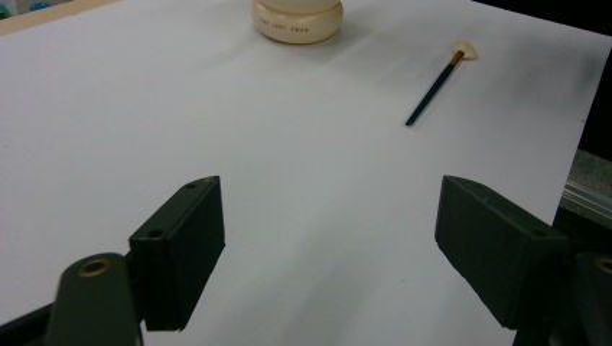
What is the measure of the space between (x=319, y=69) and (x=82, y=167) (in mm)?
218

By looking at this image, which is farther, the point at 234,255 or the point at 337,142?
the point at 337,142

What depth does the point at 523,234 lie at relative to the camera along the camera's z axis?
70 millimetres

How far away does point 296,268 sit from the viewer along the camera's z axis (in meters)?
0.175

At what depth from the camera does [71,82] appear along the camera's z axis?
10.50 inches

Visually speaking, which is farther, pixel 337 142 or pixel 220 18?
pixel 220 18

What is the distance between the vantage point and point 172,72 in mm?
289

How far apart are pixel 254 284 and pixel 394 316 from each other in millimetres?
75

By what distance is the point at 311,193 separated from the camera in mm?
211

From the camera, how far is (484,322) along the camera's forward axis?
0.165 m

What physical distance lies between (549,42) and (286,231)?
16.84 inches

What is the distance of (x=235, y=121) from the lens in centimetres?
25.1

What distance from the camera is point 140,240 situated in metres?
0.066

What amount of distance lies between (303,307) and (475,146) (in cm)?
19.3

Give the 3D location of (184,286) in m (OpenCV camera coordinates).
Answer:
(-0.028, 0.026, 0.072)

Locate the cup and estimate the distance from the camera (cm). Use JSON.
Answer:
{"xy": [298, 18], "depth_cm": 30.8}

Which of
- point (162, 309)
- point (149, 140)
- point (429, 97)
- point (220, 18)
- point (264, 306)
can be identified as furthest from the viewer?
point (220, 18)

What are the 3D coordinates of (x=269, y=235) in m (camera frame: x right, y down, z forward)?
(-0.022, 0.037, 0.187)
